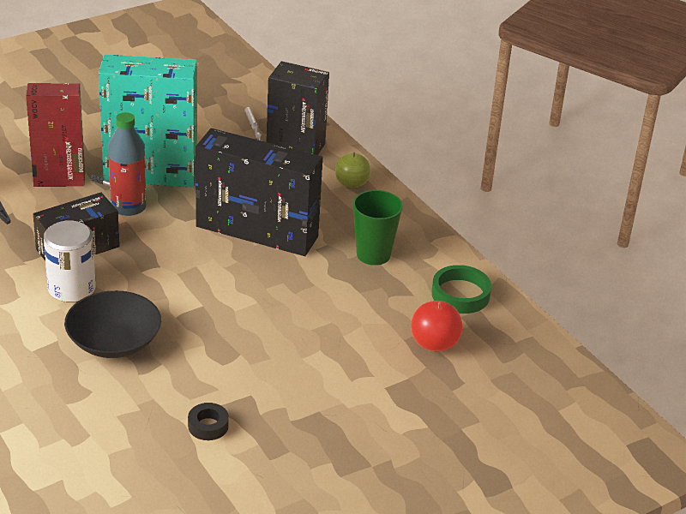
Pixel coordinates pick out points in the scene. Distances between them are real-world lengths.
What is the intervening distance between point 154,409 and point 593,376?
0.660 meters

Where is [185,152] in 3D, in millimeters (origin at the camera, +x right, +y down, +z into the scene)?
(-267, -178, 2581)

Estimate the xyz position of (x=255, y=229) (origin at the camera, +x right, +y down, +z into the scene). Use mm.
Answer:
(-143, -46, 2493)

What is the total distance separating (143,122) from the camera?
2546mm

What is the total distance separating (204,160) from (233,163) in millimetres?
52

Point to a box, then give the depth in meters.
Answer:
[297, 107], 2.650 meters

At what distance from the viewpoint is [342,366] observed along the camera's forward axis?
7.496 feet

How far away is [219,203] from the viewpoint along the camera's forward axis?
97.99 inches

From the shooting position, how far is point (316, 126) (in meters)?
2.670

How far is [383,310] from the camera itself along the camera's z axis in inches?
94.22

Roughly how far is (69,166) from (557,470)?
0.995m

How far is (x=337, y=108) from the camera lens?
4103 mm

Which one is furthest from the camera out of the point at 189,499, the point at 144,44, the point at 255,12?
the point at 255,12

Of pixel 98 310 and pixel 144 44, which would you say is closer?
pixel 98 310

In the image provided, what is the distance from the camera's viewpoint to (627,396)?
7.440ft

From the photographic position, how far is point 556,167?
3937 millimetres

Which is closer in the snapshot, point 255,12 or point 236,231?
point 236,231

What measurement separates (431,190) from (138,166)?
1.437 meters
